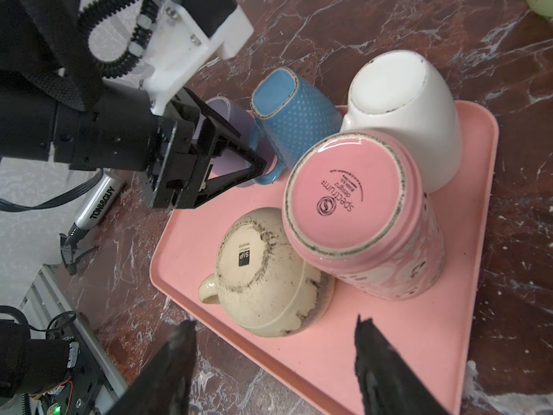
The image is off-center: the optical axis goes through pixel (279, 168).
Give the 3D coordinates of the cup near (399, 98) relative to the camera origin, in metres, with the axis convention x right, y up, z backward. (0.084, 0.048, -0.180)
